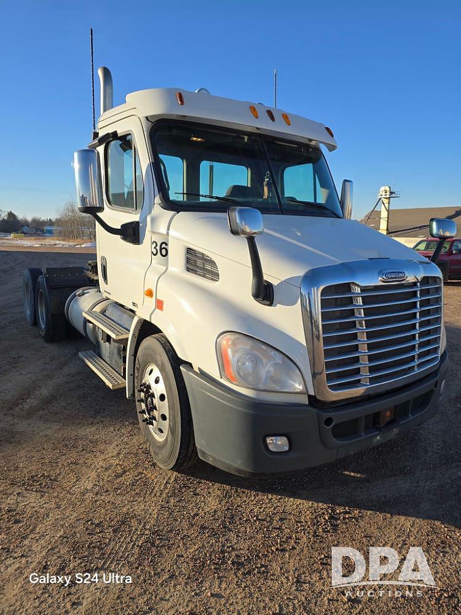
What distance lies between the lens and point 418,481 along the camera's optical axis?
3.26 m

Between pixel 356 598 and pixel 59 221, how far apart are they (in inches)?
2786

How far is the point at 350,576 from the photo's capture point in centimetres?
239

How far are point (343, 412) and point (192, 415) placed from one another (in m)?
1.00

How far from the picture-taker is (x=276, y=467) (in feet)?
8.48

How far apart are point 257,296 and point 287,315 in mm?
214

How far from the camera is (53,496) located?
3.03m

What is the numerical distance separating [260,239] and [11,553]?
246 centimetres

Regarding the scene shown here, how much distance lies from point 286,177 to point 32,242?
192ft

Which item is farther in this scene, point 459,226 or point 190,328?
point 459,226

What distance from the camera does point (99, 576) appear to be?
7.70ft

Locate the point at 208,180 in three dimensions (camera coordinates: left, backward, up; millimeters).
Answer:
(199, -3793, 1123)

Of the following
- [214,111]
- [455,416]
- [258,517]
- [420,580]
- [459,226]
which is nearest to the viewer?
[420,580]

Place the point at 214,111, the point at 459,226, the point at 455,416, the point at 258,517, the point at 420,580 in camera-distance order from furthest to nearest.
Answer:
1. the point at 459,226
2. the point at 455,416
3. the point at 214,111
4. the point at 258,517
5. the point at 420,580

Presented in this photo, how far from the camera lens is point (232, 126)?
3811mm

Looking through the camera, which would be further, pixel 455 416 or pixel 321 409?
pixel 455 416

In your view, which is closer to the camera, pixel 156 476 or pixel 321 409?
pixel 321 409

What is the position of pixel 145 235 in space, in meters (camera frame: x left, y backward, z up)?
(0.73, -3.69, 0.62)

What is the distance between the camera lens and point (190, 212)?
3.40 m

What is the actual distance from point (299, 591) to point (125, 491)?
4.62 feet

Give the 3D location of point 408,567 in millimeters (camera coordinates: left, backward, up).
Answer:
(-1023, -2463, -1492)

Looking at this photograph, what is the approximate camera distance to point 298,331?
2.54 metres

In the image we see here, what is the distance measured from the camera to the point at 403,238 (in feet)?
114
